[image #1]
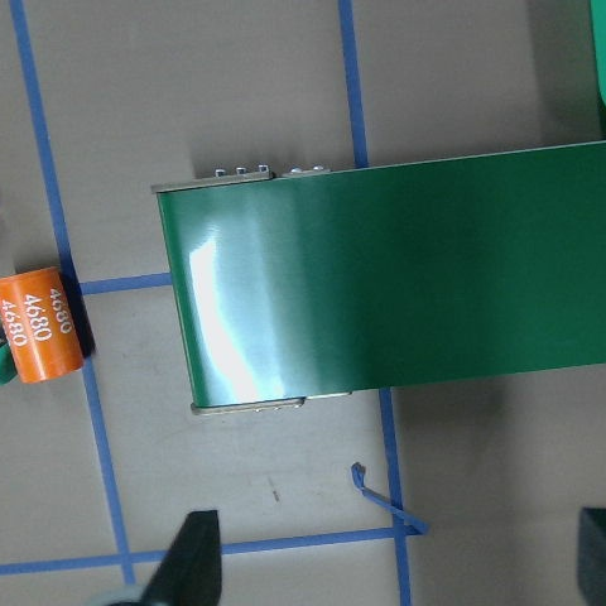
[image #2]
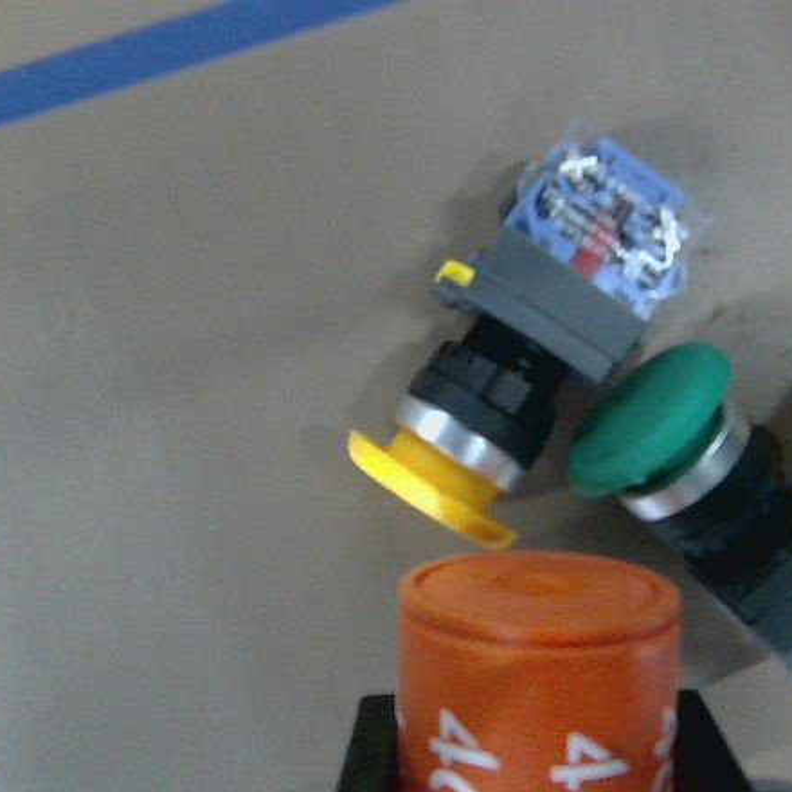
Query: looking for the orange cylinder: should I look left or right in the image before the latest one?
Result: left
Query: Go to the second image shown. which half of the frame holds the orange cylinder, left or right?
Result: right
